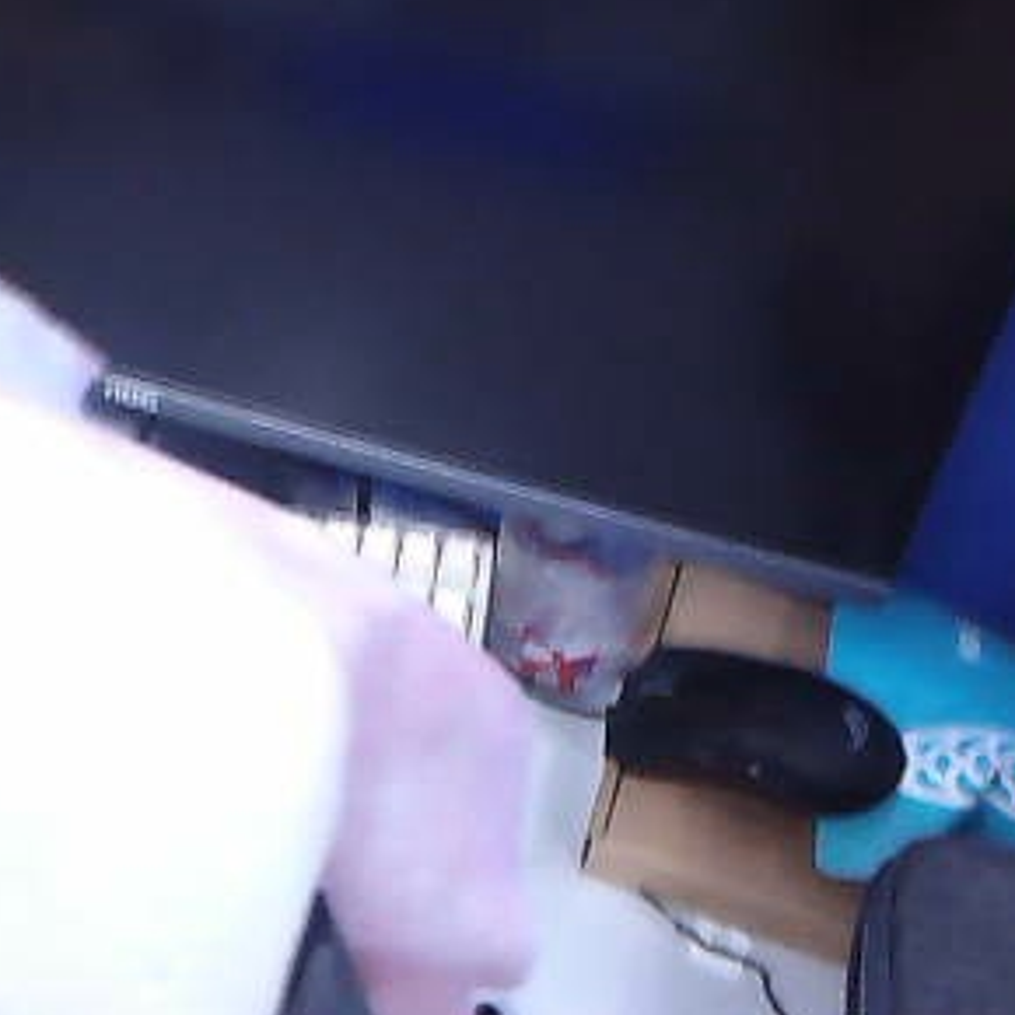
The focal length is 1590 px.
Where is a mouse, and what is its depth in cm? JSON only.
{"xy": [715, 719], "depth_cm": 67.6}
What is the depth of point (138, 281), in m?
0.619
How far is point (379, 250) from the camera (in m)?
0.572
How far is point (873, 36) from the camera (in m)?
0.468
